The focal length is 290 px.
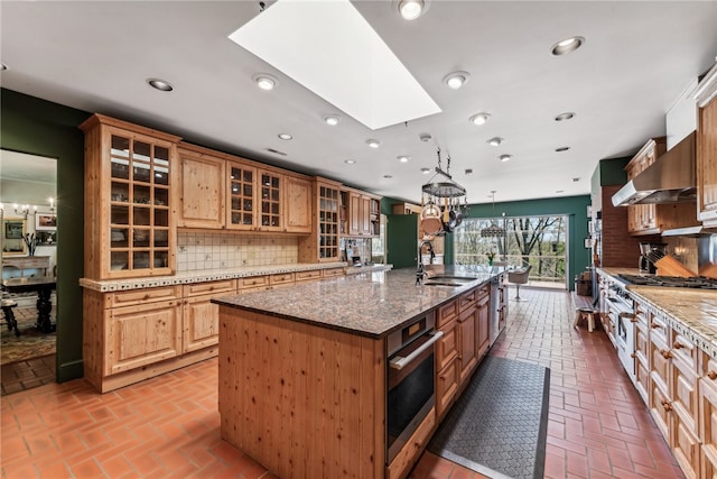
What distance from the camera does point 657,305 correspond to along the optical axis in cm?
176

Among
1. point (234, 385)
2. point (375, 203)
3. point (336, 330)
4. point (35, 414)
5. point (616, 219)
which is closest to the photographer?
point (336, 330)

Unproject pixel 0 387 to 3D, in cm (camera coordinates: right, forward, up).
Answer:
(-307, 251, -127)

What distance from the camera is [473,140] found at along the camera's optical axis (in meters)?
3.36

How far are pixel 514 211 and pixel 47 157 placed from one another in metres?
9.32

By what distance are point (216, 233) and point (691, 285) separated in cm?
485

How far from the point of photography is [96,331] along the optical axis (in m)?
2.58

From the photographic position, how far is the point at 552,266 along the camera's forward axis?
855cm

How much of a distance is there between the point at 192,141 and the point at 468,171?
4.00m

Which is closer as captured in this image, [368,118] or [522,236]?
[368,118]

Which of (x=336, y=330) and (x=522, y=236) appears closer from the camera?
(x=336, y=330)

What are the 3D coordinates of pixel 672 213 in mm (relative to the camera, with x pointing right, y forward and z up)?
(3236, 3008, 265)

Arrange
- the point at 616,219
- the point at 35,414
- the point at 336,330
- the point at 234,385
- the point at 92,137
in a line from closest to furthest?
the point at 336,330 → the point at 234,385 → the point at 35,414 → the point at 92,137 → the point at 616,219

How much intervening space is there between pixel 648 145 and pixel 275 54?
3.98 m

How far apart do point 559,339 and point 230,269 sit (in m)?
4.39

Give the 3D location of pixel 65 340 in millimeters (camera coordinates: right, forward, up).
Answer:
(-2686, 2678, -924)

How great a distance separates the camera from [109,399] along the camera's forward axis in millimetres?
2402

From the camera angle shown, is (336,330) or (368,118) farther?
(368,118)

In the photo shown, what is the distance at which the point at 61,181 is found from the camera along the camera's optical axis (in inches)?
104

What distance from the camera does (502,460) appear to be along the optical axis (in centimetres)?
170

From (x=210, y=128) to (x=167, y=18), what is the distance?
64.3 inches

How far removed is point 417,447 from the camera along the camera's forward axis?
160 centimetres

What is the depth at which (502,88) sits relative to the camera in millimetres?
2225
